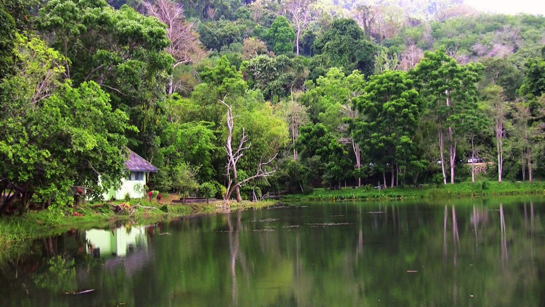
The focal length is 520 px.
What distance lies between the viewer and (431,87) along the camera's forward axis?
46188 millimetres

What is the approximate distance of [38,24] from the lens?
28594mm

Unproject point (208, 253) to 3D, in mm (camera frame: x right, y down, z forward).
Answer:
(-2021, 3164, 16391)

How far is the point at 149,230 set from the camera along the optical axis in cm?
2369

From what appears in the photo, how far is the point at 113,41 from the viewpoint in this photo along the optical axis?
3120 cm

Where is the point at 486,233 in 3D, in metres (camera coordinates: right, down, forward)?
(7.85, 2.92, 18.98)

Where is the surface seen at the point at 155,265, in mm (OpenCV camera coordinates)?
(-3301, 3134, 14539)

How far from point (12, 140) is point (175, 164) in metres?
20.8

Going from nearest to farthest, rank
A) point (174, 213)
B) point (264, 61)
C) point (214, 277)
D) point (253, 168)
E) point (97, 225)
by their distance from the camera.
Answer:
point (214, 277) < point (97, 225) < point (174, 213) < point (253, 168) < point (264, 61)

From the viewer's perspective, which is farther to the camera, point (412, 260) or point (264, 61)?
point (264, 61)

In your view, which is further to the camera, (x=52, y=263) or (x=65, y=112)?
(x=65, y=112)

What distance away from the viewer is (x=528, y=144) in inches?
1754

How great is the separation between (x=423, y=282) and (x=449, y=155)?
3901 cm

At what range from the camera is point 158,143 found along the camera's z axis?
126 feet

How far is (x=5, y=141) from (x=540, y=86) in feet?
143

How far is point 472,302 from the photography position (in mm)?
9648

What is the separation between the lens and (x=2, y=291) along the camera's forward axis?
12.0m

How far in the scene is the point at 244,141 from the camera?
138ft

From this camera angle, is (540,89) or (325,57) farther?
(325,57)

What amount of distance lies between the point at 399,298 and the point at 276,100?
50.9 m

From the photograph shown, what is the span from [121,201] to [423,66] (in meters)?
28.9

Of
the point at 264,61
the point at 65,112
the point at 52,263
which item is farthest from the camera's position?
the point at 264,61

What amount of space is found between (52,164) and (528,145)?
3916 cm
